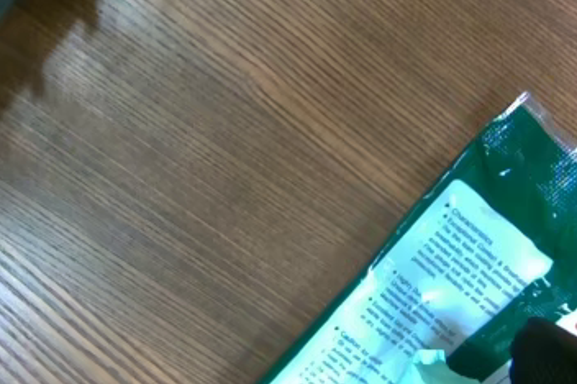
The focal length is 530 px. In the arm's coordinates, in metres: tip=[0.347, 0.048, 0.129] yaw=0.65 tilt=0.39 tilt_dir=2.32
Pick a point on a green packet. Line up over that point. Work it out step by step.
Green packet: at (528, 240)
Going straight down, the gripper lands at: (252, 217)
Offset right in the picture ~ 0.116 m
Offset up in the picture ~ -0.005 m
Picture right, in the arm's axes = (cos(yaw), sin(yaw)) = (cos(0.65), sin(0.65)) = (0.796, 0.605)
Picture up, in the arm's axes = (-sin(yaw), cos(yaw)) = (-0.605, 0.796)
Move = offset right * picture right + offset up * picture up = 0.116 * (0.796, 0.605) + (-0.005) * (-0.605, 0.796) = (0.095, 0.066) m
Goal = tip + move = (0.347, 0.048) + (0.095, 0.066) = (0.442, 0.114) m
Length of the move = sqrt(0.095**2 + 0.066**2) = 0.116 m
Lined up before moving (within 0.02 m)? 0.116 >= 0.02, so no
